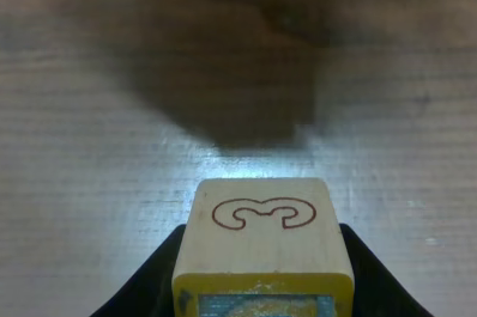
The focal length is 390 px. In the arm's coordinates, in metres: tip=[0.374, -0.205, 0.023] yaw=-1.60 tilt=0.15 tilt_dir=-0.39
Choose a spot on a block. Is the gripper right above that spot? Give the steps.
Block: at (261, 275)
Where the gripper would land: (247, 186)
Error right in the image: about 0.001 m
Error up in the image: about 0.014 m, after correcting for the viewing angle (in raw pixels, the point is below the landing spot)
Image right, in the arm's axes = (cos(yaw), sin(yaw)) = (cos(-1.60), sin(-1.60)) = (-0.029, -1.000)
Image up, in the arm's axes = (-sin(yaw), cos(yaw)) = (1.000, -0.029)
Move = error right * image right + error up * image up = 0.001 * (-0.029, -1.000) + 0.014 * (1.000, -0.029) = (0.014, -0.001) m
Target = tip + move = (0.374, -0.205) + (0.014, -0.001) = (0.388, -0.206) m
Distance to move = sqrt(0.014^2 + (-0.001)^2) = 0.014 m
Lined up (within 0.02 m)? 0.014 < 0.02, so yes
